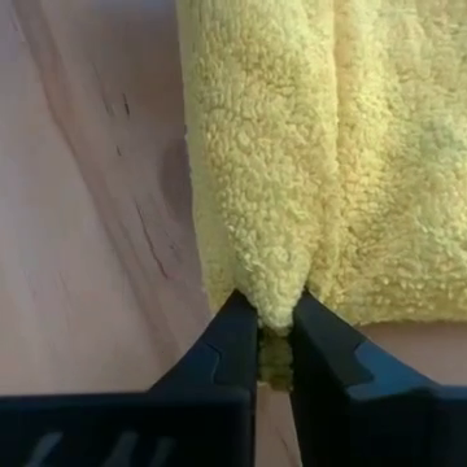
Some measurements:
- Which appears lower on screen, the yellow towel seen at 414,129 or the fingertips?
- the fingertips
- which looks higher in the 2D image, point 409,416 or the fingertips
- the fingertips
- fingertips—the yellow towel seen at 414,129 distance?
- ~69 mm
